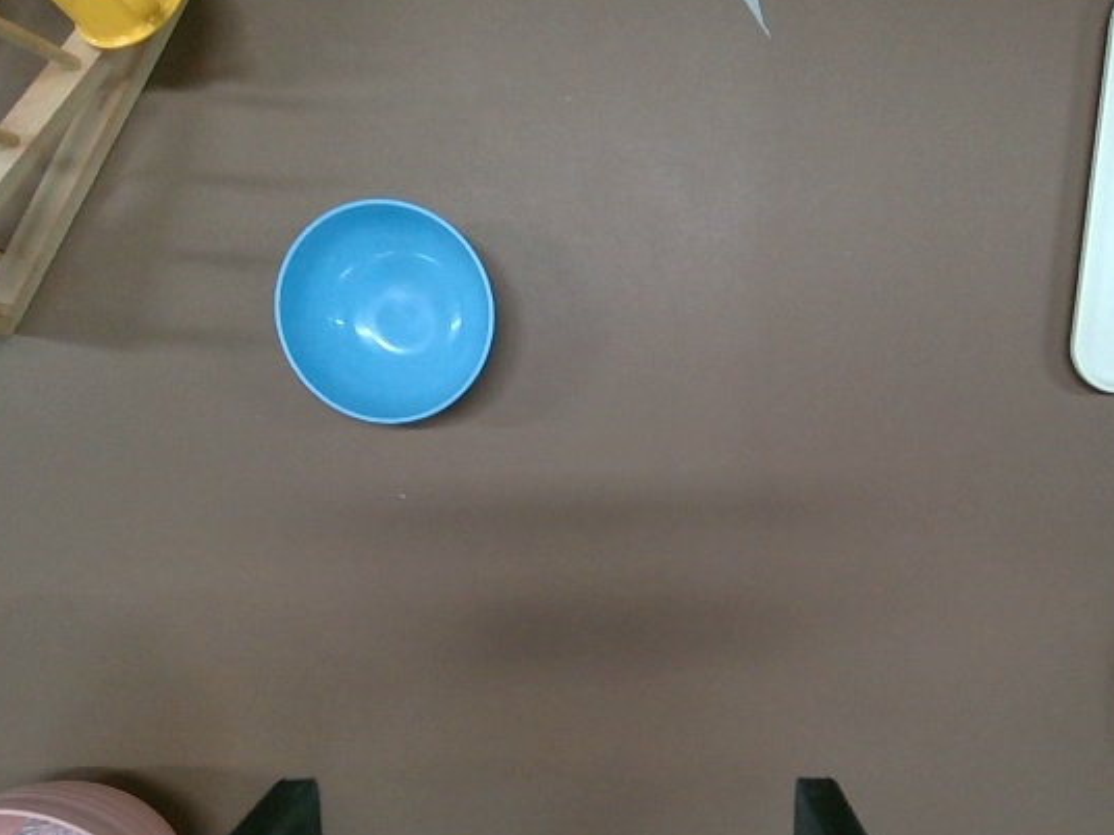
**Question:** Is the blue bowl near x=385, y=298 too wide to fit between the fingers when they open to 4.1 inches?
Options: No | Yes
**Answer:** Yes

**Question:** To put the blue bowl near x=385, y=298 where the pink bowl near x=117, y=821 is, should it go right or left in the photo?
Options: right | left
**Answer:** left

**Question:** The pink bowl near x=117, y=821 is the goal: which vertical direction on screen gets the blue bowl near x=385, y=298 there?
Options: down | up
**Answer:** down

